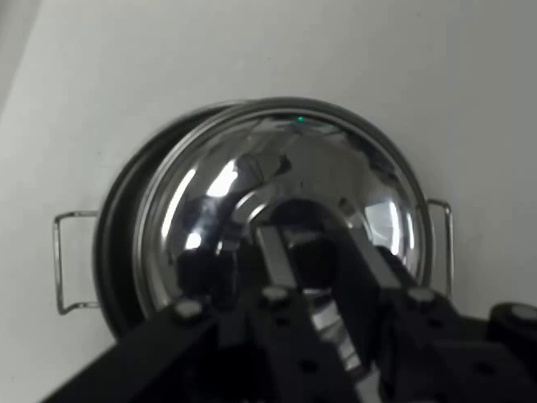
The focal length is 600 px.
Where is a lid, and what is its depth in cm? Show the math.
Position in the image: (283, 162)
Edge pixels: (140, 212), (416, 180)
Apparent size = sqrt((416 - 140)**2 + (212 - 180)**2) = 278 px
True size ~ 8.8 cm
Depth = focal length * true size / apparent size = 600 * 8.8 / 278 = 19.0 cm
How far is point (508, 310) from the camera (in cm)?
12.4
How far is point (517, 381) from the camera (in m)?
0.096
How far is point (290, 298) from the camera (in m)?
0.128
